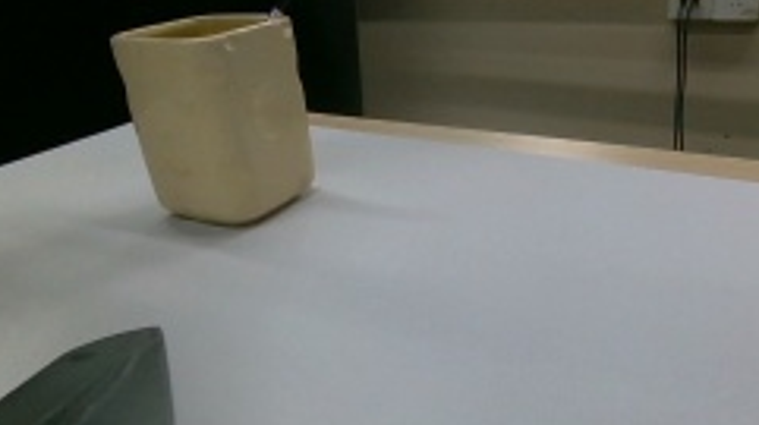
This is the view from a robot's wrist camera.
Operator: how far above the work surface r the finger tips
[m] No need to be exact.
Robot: 0.09 m.
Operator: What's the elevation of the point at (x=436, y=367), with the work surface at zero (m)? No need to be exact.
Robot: 0.00 m.
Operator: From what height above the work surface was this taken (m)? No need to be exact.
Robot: 0.16 m.
